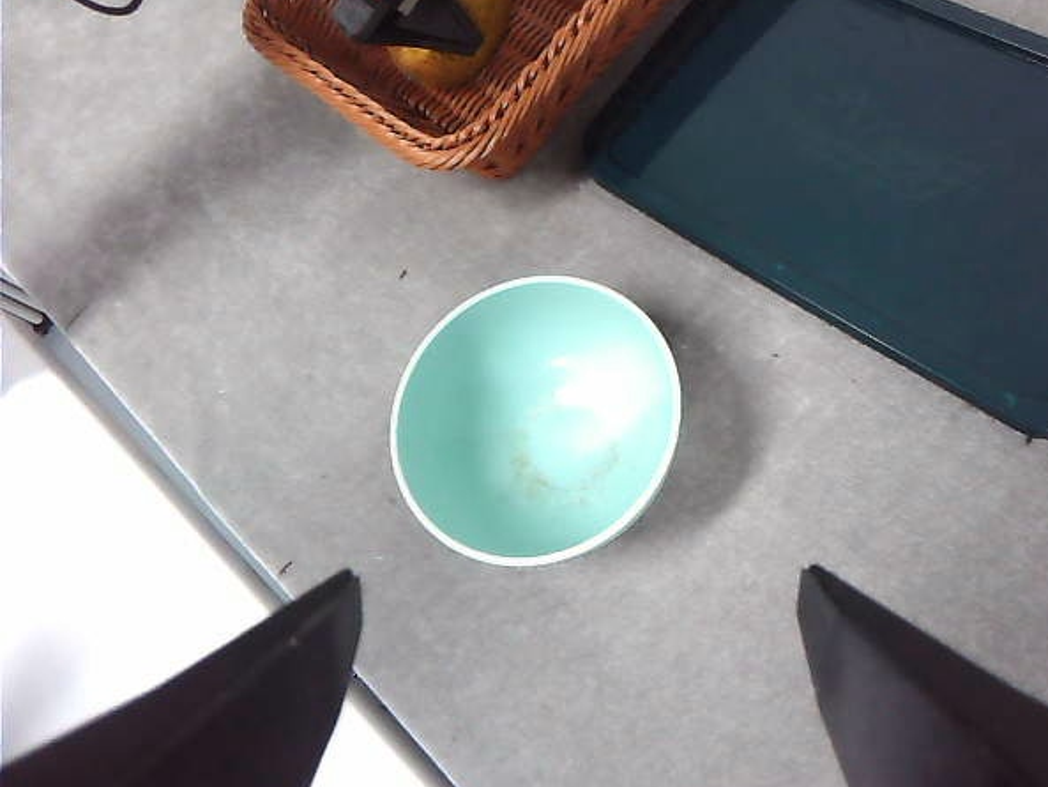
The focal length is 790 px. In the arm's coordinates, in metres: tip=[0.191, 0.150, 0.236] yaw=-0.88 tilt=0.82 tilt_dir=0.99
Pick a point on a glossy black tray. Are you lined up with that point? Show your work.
Glossy black tray: at (884, 177)
Going straight down, the gripper lands at: (742, 689)
Gap right in the picture ≈ 0.080 m
Gap up in the picture ≈ 0.216 m
Picture right, in the arm's axes = (cos(yaw), sin(yaw)) = (cos(-0.88), sin(-0.88)) = (0.637, -0.771)
Picture up, in the arm's axes = (-sin(yaw), cos(yaw)) = (0.771, 0.637)
Move = gap right · picture right + gap up · picture up = 0.080 · (0.637, -0.771) + 0.216 · (0.771, 0.637) = (0.217, 0.076) m
Target = tip + move = (0.191, 0.150) + (0.217, 0.076) = (0.408, 0.226) m
Distance to move = √(0.217² + 0.076²) = 0.230 m
Lined up (within 0.02 m)? 0.230 ≥ 0.02, so no
